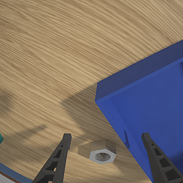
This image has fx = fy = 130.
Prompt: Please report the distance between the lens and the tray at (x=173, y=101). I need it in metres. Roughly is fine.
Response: Around 0.14 metres.

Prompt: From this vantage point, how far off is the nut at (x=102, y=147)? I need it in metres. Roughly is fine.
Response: Around 0.17 metres.

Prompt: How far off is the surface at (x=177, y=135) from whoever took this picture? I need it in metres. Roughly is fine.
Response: Around 0.17 metres.

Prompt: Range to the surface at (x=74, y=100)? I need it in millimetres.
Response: Around 158 millimetres.

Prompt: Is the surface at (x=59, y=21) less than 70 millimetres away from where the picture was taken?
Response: No.

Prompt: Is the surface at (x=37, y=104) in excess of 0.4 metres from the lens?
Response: No.

